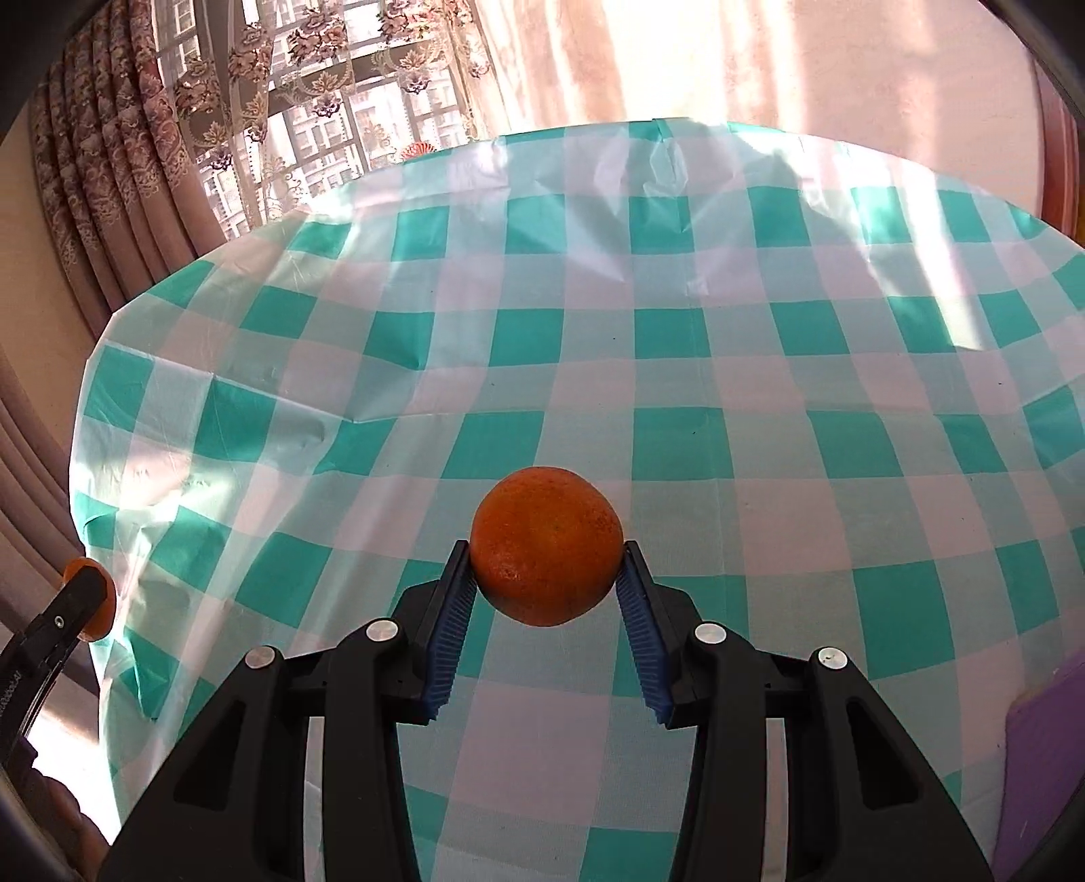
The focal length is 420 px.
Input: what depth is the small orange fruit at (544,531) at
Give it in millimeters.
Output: 102
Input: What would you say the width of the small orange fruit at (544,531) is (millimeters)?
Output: 42
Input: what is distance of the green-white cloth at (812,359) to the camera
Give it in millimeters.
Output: 251
